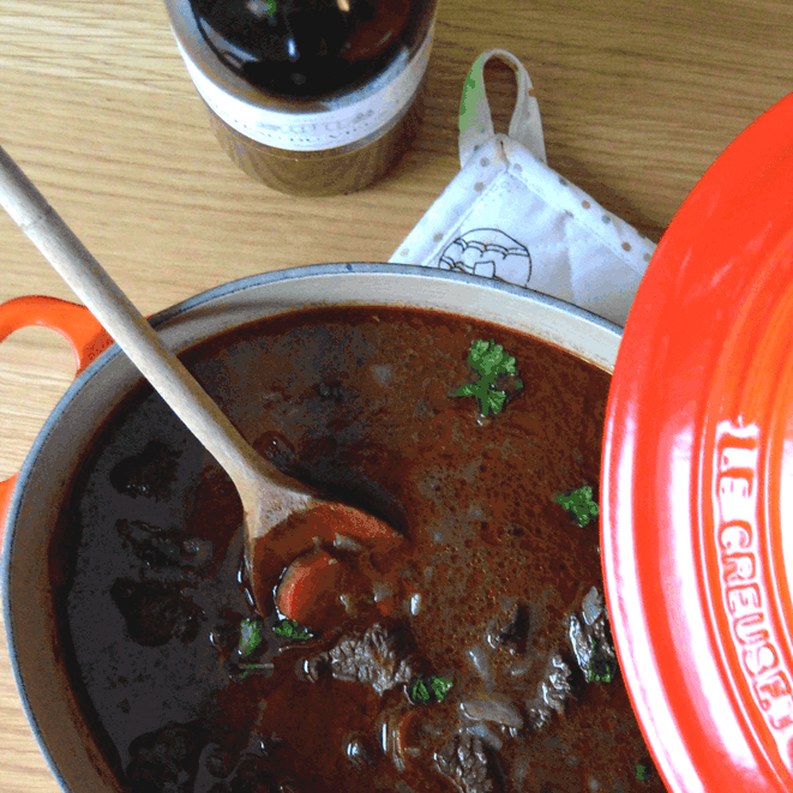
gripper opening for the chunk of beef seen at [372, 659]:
2.9 centimeters
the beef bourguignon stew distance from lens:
41.9 centimeters
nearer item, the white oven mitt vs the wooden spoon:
The wooden spoon
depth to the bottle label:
35.7 centimeters
